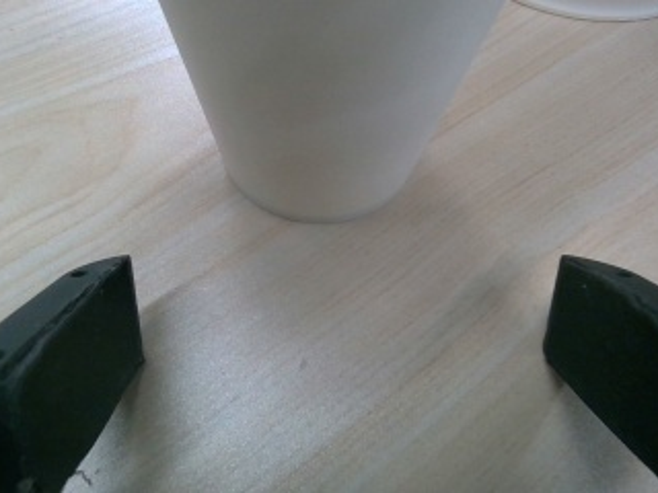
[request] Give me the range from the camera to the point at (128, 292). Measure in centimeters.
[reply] I'd say 8.2 cm.
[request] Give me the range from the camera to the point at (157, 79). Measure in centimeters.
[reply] I'd say 14.3 cm.
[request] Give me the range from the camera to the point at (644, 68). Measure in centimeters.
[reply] I'd say 15.6 cm.
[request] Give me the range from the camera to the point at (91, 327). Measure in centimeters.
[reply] I'd say 7.0 cm.
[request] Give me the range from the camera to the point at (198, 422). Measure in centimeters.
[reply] I'd say 9.4 cm.
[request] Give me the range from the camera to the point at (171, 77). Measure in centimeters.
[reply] I'd say 14.4 cm.
